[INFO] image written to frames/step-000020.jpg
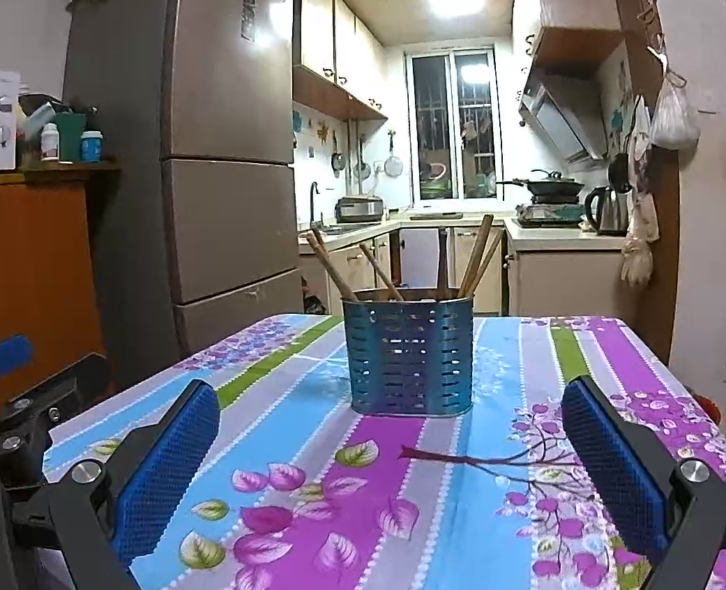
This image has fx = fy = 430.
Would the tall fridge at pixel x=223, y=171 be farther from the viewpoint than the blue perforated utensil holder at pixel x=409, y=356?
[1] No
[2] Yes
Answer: 2
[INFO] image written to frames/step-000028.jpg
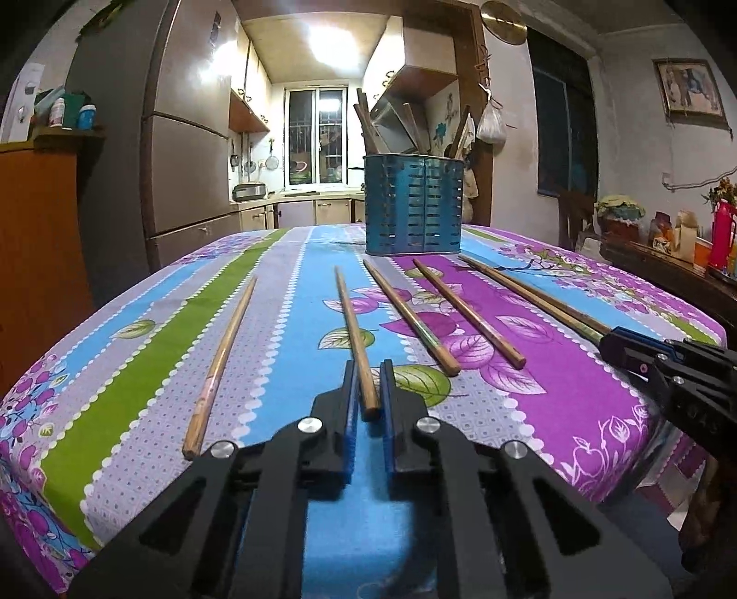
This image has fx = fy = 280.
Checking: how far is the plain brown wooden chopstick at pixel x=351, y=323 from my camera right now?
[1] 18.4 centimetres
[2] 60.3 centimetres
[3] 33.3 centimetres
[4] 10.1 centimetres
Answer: 1
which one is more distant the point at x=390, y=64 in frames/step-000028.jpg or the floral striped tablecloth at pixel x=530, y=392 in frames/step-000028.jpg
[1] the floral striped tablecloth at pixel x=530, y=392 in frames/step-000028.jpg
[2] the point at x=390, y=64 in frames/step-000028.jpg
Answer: 2
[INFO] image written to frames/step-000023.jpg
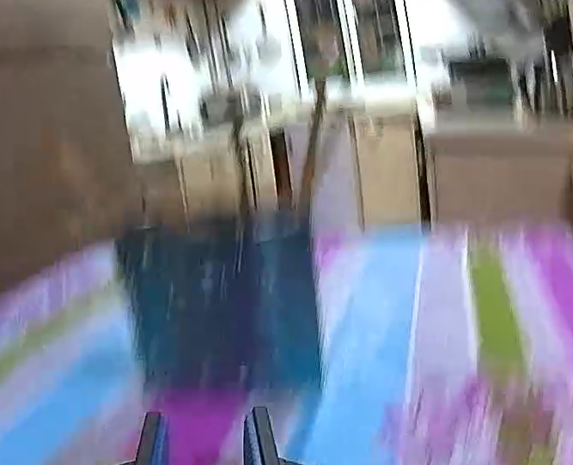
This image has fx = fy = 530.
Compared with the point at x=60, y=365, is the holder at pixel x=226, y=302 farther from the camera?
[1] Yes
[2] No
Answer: 2
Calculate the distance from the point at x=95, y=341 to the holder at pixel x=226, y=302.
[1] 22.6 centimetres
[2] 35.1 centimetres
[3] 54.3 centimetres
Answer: 1
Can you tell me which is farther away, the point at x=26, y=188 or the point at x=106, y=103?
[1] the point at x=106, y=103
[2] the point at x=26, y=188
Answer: 1
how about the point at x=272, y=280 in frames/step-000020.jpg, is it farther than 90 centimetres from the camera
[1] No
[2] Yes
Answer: 2
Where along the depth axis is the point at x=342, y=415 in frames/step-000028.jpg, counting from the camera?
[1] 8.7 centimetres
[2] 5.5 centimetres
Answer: 1
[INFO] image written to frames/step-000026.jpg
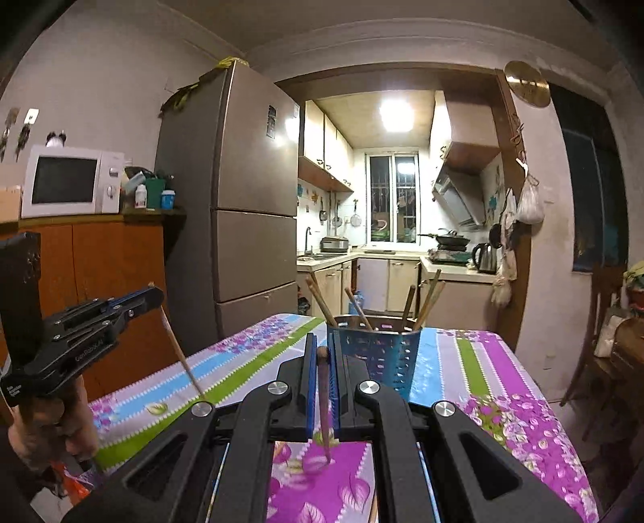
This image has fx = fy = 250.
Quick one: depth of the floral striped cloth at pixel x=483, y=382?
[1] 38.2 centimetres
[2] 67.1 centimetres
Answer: 1
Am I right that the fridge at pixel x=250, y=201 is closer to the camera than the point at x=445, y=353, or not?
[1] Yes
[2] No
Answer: 2
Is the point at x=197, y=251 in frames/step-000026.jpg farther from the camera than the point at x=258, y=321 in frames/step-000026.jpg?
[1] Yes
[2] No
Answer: 2
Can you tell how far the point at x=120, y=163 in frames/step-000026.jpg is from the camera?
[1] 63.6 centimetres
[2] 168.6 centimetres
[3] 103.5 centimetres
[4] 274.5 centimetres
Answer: 1
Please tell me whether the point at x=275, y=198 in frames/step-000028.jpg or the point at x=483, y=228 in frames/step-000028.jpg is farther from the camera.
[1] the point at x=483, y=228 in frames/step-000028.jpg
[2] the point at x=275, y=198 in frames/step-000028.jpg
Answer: 2
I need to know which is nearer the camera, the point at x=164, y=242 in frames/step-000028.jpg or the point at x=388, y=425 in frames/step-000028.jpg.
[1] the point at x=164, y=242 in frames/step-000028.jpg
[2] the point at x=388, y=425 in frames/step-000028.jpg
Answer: 2
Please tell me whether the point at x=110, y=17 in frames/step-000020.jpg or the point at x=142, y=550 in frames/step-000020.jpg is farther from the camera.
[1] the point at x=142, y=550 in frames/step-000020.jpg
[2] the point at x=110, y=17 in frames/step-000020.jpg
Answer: 2
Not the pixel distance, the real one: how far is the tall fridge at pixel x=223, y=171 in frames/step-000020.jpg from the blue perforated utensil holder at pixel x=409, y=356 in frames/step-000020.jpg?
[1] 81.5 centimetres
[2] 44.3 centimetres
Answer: 1
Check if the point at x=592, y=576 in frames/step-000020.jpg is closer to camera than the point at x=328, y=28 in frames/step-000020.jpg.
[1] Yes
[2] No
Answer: 1
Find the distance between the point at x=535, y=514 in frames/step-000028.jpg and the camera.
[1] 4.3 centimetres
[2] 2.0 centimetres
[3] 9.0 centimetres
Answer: 1
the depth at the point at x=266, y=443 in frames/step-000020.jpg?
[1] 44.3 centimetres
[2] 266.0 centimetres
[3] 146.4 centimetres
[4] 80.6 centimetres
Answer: 1
